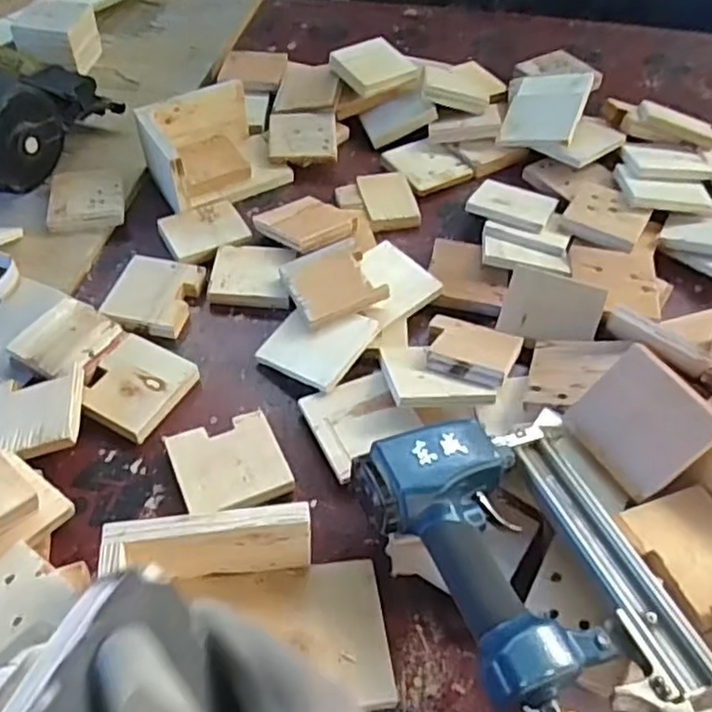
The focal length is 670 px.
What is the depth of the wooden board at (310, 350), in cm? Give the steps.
Edge pixels: (255, 358), (378, 324)
Real span ≈ 12.4 cm
Span in pixels = sqrt((378 - 255)^2 + (358 - 324)^2) = 128 px
Depth = focal length * real span / span in pixels = 670 * 12.4 / 128 = 64.9 cm
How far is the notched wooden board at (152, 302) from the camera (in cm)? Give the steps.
Edge pixels: (109, 290), (189, 316)
Real span ≈ 8.9 cm
Span in pixels = sqrt((189 - 109)^2 + (316 - 290)^2) = 84 px
Depth = focal length * real span / span in pixels = 670 * 8.9 / 84 = 71.0 cm
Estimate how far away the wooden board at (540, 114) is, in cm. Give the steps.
Edge pixels: (497, 142), (593, 74)
Real span ≈ 15.4 cm
Span in pixels = sqrt((593 - 497)^2 + (142 - 74)^2) = 118 px
Depth = focal length * real span / span in pixels = 670 * 15.4 / 118 = 87.4 cm
